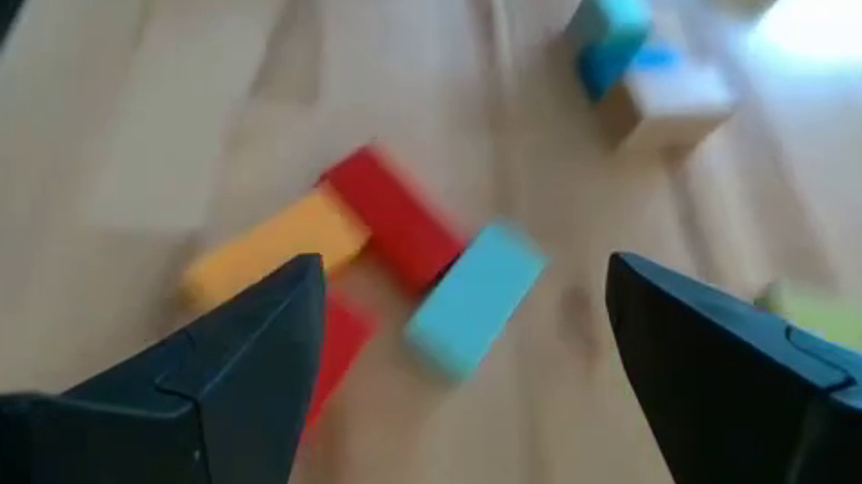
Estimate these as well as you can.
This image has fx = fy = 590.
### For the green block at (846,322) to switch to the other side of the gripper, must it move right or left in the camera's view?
left

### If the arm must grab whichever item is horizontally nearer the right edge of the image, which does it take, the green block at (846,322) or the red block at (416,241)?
the green block

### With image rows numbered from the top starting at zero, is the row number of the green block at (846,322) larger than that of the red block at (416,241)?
yes

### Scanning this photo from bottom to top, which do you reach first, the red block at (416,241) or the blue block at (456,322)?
the blue block

